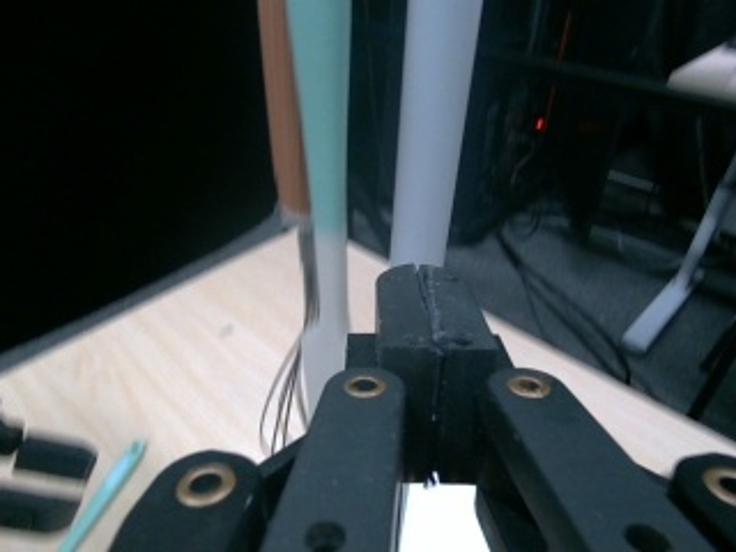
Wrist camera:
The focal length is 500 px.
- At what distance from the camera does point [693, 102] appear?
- 87.3 cm
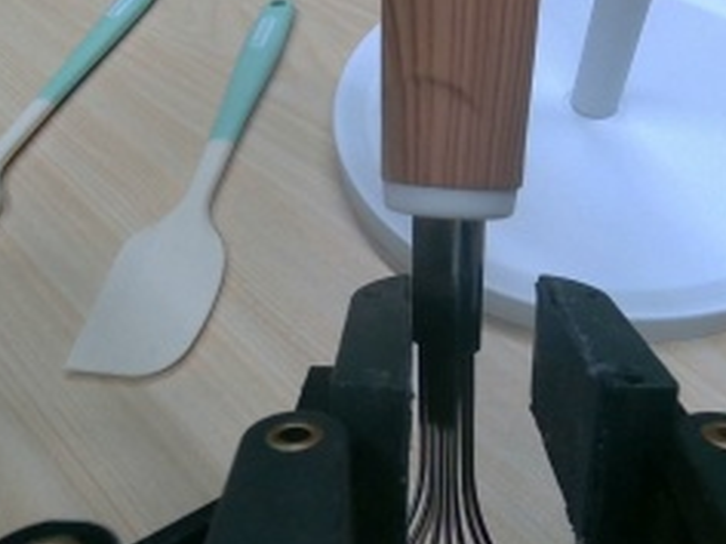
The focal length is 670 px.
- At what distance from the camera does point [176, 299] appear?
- 23.4 cm
